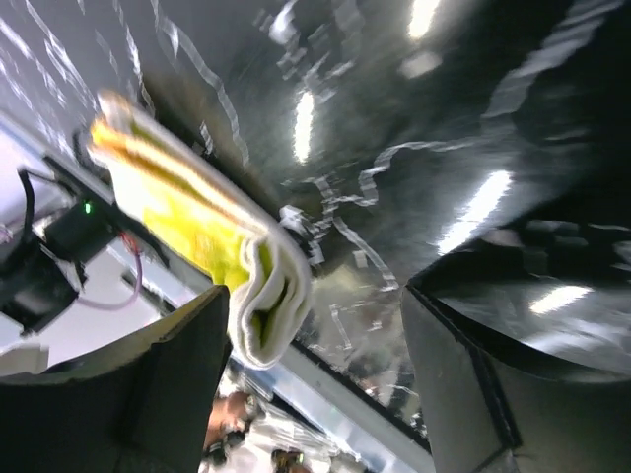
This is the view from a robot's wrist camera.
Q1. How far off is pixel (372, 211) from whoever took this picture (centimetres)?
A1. Looking through the camera, pixel (372, 211) is about 12.7 centimetres away.

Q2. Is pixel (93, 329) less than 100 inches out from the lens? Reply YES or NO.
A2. YES

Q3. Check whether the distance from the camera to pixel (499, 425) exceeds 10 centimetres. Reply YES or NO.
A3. NO

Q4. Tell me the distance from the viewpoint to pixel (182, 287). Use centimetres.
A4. Pixel (182, 287) is at a depth of 56.1 centimetres.

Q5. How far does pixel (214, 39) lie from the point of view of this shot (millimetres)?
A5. The distance between the lens and pixel (214, 39) is 113 millimetres.

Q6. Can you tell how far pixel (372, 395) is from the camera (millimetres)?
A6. The z-distance from the camera to pixel (372, 395) is 322 millimetres.

